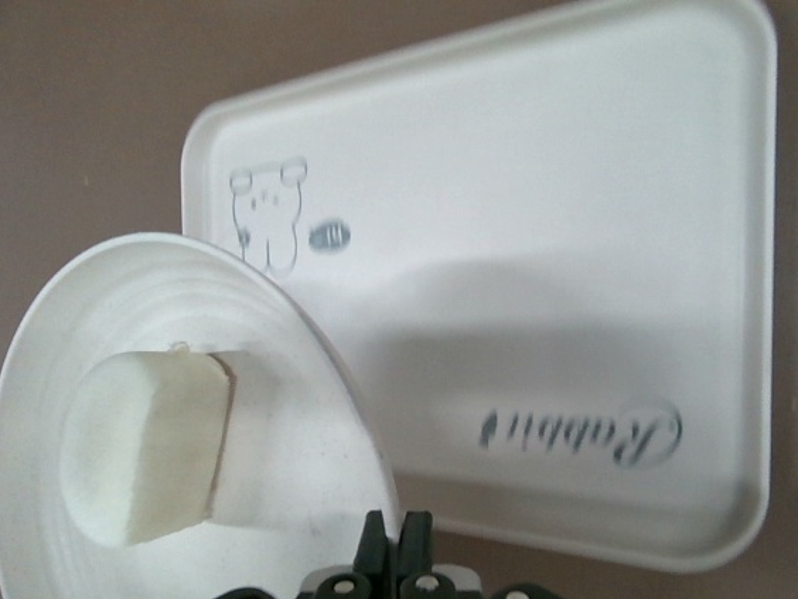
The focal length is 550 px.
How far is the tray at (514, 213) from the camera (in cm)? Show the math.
Physical span ≈ 23.1 cm
Edges: (478, 31), (478, 534)
Span in pixels = 534 - 31 = 503 px
Depth = focal length * physical span / span in pixels = 550 * 23.1 / 503 = 25.3 cm
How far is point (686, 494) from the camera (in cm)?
21.5
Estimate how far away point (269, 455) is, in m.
0.178
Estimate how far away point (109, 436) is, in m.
0.159
